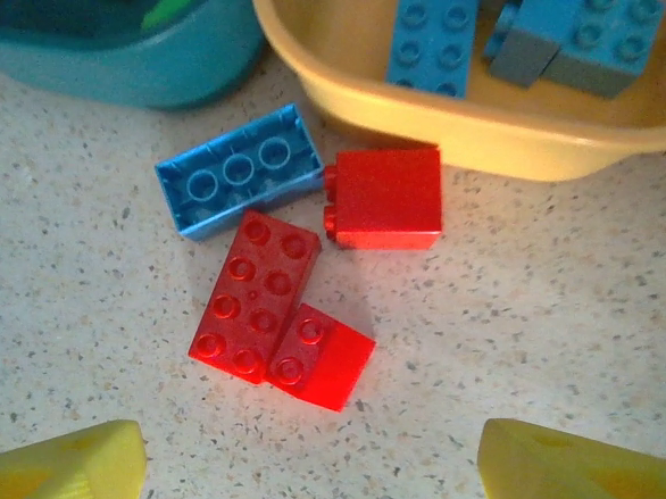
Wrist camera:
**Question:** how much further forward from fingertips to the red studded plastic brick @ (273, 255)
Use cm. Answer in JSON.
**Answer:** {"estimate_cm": 9.3}

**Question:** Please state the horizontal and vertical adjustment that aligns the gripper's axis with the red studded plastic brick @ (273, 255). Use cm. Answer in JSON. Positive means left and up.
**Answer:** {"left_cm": 1.4, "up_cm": 0.2}

